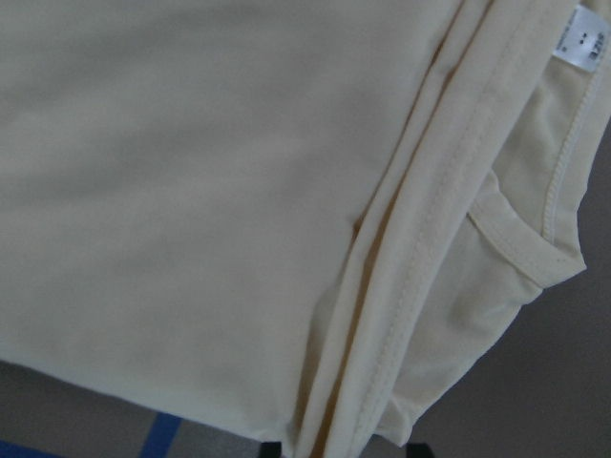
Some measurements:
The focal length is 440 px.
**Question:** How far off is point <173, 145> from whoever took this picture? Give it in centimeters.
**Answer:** Depth: 15.7 cm.

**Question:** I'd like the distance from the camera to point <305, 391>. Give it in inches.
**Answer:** Maybe 6.8 in.

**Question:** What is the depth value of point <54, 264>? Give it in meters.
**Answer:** Looks like 0.153 m.

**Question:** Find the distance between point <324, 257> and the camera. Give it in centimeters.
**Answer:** That's 17.0 cm.

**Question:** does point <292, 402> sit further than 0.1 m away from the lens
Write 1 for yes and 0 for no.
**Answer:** 1

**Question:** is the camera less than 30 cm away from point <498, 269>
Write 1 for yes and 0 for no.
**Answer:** 1

